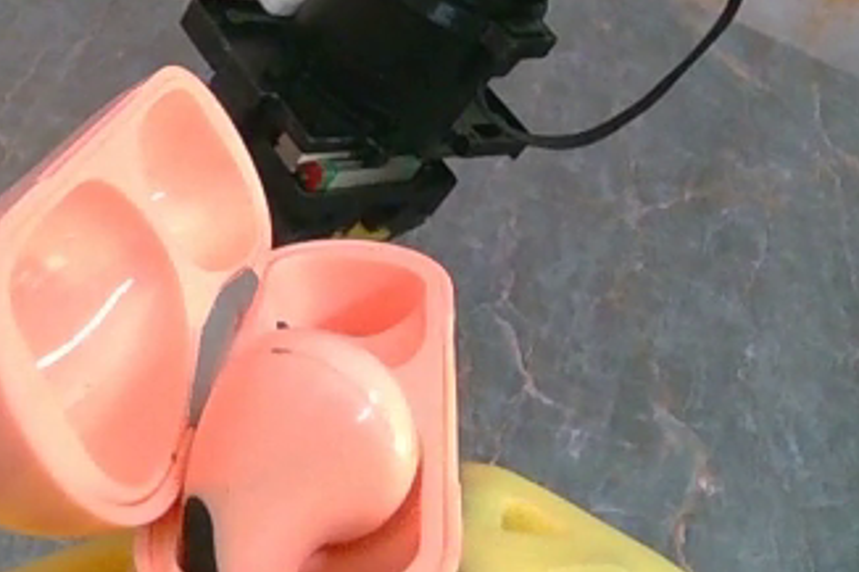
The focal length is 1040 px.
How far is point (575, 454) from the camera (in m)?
0.349
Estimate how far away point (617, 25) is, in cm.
56.7
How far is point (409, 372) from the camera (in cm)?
8.7
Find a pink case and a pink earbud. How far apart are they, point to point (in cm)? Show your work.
Pink case: pixel (17, 417), depth ≈ 5.5 cm
Pink earbud: pixel (304, 454), depth ≈ 6.4 cm
Offset across the image ≈ 1.6 cm
Depth offset = 6.4 - 5.5 = 0.9 cm
Distance = sqrt(offset across the image^2 + depth offset^2) = sqrt(1.6^2 + 0.9^2) = 1.8 cm
